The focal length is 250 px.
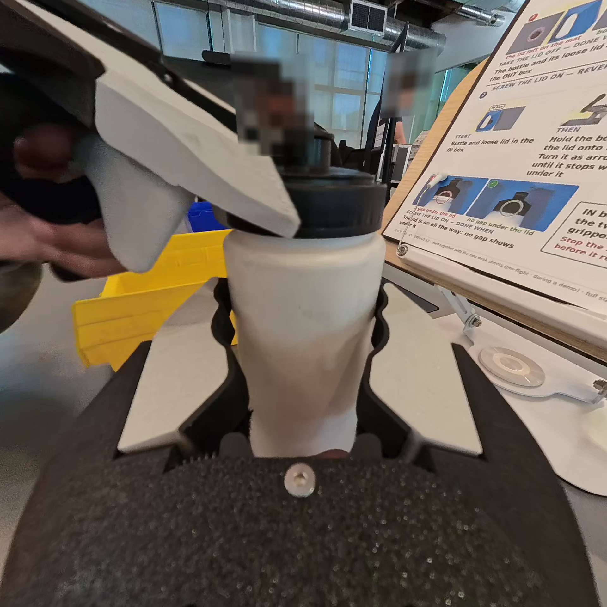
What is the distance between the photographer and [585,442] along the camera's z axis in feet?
0.719

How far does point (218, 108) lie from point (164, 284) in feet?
1.251

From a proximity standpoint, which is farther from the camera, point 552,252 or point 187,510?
point 552,252

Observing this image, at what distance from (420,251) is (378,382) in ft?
0.673

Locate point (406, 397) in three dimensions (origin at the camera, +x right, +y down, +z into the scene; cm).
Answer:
(2.8, 2.6, 6.9)

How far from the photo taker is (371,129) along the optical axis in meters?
1.199

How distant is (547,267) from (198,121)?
232 mm

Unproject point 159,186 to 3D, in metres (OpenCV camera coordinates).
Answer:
(-0.043, -0.035, 0.075)

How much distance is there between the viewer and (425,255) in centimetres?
23.6

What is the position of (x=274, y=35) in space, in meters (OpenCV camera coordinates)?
(-0.471, -4.321, 4.102)

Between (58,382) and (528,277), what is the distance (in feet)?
1.483

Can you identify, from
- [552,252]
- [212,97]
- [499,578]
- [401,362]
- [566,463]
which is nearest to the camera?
[499,578]

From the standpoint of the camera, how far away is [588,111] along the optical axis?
189mm

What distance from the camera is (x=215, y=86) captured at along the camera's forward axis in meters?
3.023

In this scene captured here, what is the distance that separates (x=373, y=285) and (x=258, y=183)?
0.058m

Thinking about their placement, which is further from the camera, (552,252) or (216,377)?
(552,252)

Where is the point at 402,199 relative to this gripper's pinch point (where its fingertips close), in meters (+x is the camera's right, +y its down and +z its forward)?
(0.118, -0.112, 0.157)

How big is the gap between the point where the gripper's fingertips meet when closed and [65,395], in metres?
0.289

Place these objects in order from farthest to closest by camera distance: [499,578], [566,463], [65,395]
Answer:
1. [65,395]
2. [566,463]
3. [499,578]

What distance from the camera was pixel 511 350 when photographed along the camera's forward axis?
1.032 ft

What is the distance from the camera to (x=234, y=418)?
73 millimetres

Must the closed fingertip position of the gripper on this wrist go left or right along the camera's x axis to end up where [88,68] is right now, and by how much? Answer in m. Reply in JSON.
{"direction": "left", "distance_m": 0.049}

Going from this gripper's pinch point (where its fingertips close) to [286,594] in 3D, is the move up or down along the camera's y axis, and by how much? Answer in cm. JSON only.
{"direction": "down", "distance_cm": 5.3}

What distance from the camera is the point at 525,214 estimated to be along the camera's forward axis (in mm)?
202

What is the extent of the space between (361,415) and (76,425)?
7.3 centimetres

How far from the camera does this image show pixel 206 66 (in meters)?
2.904

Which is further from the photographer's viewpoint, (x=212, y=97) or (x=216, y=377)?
(x=212, y=97)
